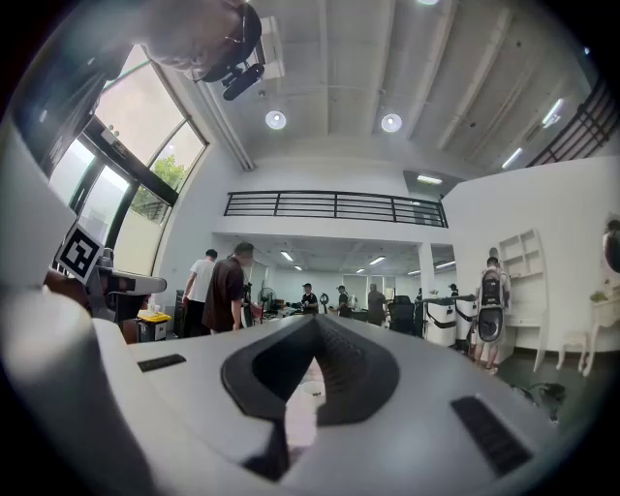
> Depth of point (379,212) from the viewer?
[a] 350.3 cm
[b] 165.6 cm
[a]
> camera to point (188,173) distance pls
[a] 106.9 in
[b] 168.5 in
[a]
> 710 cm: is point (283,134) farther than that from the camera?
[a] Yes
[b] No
[b]
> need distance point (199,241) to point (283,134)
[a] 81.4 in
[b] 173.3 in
[b]
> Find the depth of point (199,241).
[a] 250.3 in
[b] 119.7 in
[b]
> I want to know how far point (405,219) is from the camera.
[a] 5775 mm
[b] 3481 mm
[b]
